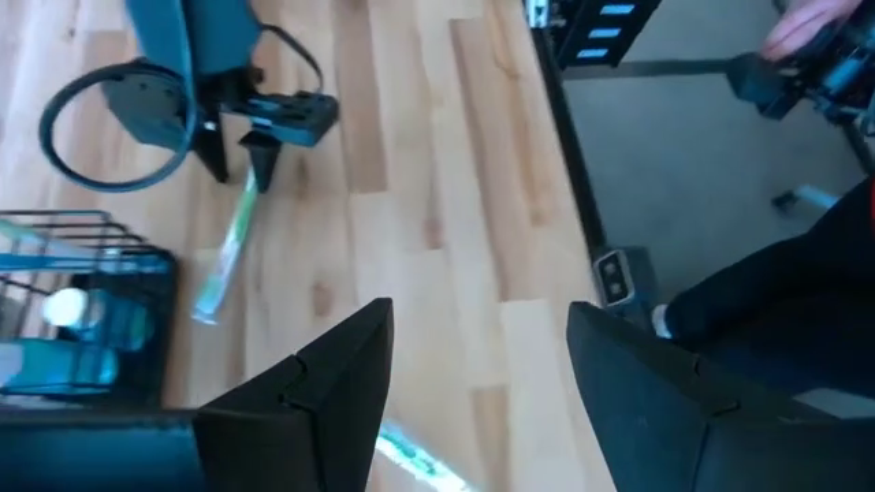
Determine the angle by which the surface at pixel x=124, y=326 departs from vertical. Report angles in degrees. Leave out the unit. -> 3
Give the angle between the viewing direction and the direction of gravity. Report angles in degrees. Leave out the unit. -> 21
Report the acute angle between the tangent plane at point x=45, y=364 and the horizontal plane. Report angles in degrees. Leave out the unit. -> 79
